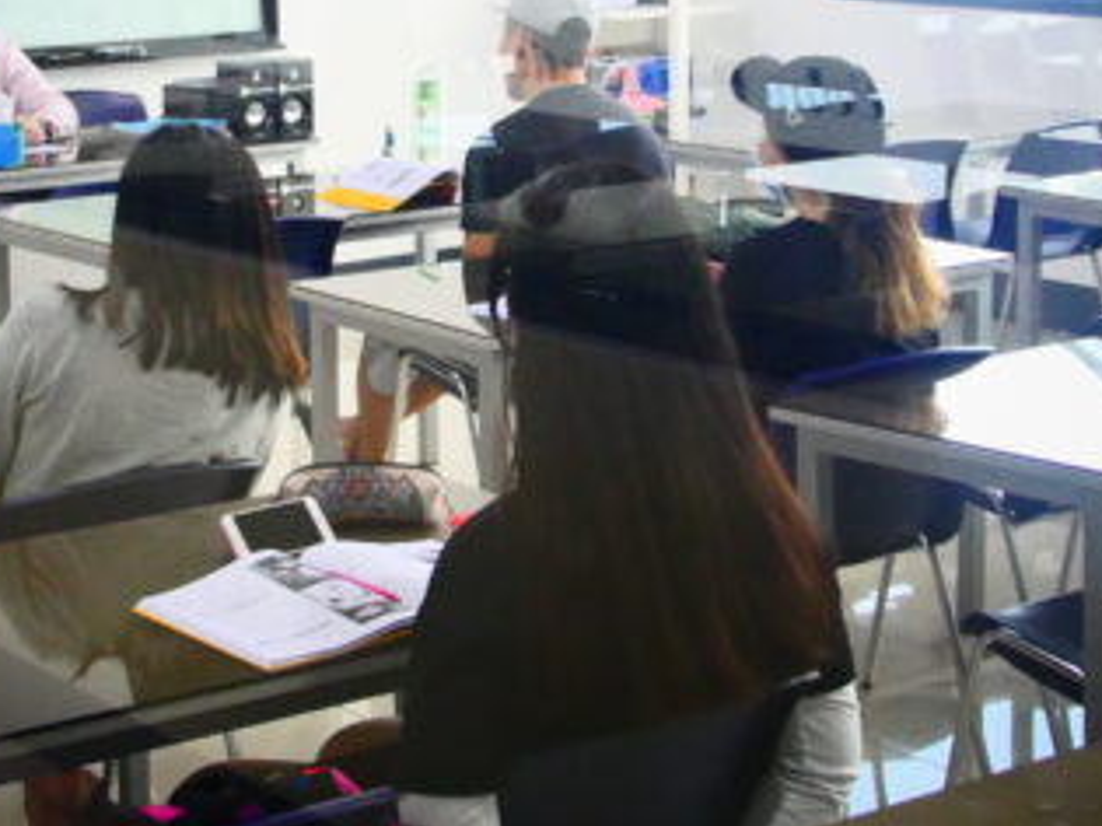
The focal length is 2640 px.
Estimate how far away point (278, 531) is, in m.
3.21
